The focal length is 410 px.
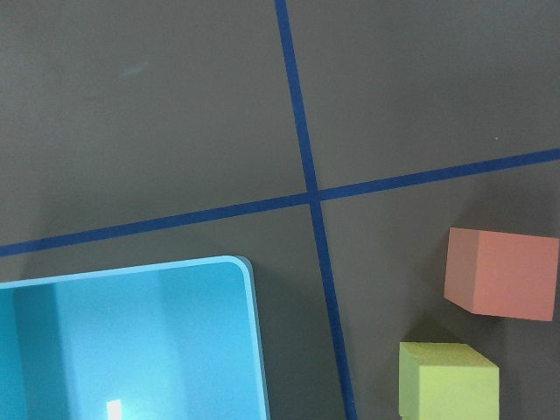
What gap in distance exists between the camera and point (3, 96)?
0.397 metres

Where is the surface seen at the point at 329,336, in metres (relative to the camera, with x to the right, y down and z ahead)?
(0.046, 0.116, 0.379)

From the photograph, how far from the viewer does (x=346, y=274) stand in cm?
38.0

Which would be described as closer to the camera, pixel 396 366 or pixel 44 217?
pixel 396 366

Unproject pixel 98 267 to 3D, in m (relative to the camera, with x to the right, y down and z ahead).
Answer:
(-0.174, 0.053, 0.389)

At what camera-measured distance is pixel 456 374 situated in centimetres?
30.3

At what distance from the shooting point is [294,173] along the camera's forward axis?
0.383 m

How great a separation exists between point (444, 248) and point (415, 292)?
0.049 m

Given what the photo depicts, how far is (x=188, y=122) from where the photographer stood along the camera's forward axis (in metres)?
0.390

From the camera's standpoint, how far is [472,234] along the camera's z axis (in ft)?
1.070

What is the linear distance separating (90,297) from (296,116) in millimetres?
262

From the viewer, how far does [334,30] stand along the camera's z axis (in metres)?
0.383

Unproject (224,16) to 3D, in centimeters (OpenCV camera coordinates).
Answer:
(-5.3, -18.8, 39.0)

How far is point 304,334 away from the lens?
0.383 metres

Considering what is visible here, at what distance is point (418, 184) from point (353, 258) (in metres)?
0.092

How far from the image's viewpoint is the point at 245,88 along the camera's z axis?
0.389m

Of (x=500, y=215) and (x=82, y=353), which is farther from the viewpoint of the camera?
(x=82, y=353)

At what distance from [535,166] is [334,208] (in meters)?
0.188

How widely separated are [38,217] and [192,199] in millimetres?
154

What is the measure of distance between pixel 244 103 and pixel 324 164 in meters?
0.097
